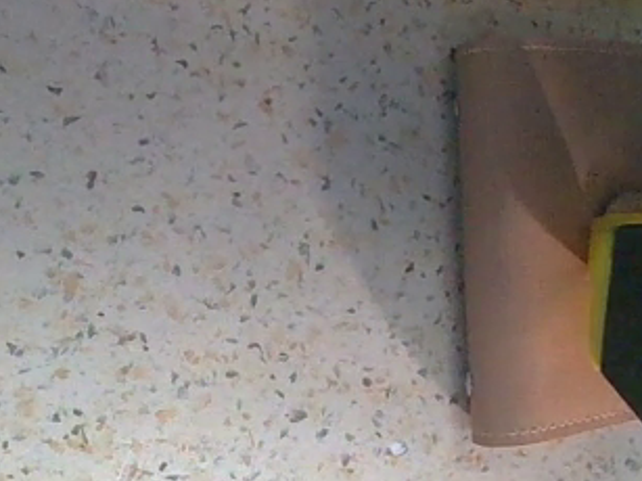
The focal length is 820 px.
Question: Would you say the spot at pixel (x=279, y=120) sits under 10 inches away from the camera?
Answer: yes

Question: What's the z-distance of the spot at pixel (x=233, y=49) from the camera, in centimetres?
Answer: 20 centimetres or so.

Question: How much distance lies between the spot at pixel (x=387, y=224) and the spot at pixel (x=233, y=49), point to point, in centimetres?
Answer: About 6 centimetres.

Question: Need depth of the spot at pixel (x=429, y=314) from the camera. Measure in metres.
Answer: Its depth is about 0.22 metres.

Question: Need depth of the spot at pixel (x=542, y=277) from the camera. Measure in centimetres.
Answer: 21 centimetres, roughly.

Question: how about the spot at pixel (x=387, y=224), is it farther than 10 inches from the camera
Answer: no

